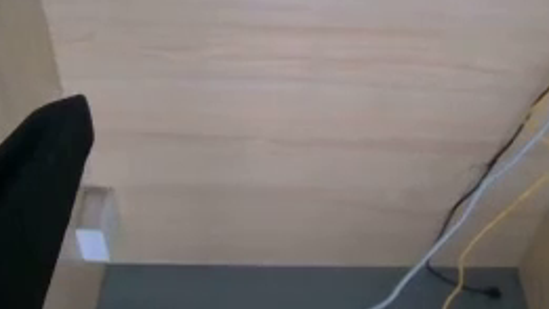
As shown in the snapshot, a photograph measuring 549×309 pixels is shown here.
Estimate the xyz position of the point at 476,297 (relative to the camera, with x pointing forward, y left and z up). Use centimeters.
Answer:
(123.8, -36.8, -26.1)

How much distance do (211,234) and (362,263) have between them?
0.292 meters

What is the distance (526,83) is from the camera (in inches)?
37.52

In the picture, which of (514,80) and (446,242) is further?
(446,242)

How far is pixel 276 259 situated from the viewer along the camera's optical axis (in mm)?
1288

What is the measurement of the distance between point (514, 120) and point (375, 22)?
288 millimetres

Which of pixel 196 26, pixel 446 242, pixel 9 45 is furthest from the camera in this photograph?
pixel 446 242

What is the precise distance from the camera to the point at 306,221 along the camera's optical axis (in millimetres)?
1205

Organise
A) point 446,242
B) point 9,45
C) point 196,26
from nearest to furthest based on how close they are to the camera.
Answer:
point 9,45, point 196,26, point 446,242

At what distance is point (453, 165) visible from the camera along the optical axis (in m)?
1.086

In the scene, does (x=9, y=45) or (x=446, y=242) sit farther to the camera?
(x=446, y=242)

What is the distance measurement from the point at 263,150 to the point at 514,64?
391 mm

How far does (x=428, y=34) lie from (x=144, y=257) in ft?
2.247

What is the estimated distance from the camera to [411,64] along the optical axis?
0.935 metres

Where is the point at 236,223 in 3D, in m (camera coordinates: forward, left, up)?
(1.207, 0.065, -0.121)

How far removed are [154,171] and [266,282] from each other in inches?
12.05

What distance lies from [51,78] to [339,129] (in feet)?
1.353

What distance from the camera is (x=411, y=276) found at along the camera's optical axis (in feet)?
4.101

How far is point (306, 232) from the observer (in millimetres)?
1226

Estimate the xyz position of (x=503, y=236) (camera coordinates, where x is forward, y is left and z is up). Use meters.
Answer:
(1.220, -0.413, -0.148)

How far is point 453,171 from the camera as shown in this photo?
109.9 cm

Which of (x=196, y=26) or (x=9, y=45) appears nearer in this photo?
(x=9, y=45)

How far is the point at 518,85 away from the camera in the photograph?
95.7cm
